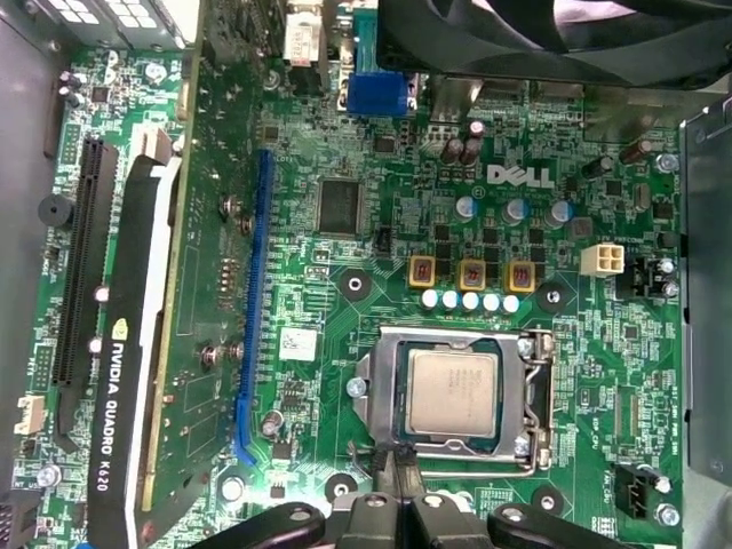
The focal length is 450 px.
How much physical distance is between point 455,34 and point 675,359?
0.468 feet

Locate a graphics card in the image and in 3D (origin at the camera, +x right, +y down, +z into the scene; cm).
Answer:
(127, 378), at (-5.2, 2.1, 9.7)

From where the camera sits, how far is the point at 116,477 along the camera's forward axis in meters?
0.095

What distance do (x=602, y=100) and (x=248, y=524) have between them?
0.172 m

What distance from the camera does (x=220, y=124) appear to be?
119 mm

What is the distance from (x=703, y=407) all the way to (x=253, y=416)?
0.553ft

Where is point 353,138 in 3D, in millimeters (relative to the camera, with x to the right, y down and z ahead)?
(-5, -55, 177)

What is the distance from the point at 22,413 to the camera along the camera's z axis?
0.527 ft

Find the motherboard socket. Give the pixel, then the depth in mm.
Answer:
(535, 395), 165 mm

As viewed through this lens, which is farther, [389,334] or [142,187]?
[389,334]

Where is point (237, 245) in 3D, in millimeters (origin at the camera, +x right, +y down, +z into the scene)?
(-40, -11, 141)

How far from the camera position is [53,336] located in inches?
6.55

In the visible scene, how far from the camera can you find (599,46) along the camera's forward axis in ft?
0.395

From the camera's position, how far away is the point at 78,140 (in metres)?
0.175

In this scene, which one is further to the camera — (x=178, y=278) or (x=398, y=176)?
(x=398, y=176)

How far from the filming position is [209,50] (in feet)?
0.358

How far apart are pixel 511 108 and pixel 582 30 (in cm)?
6.1

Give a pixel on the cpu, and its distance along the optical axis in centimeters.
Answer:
[454,392], 16.1 centimeters

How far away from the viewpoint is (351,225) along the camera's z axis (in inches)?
6.79
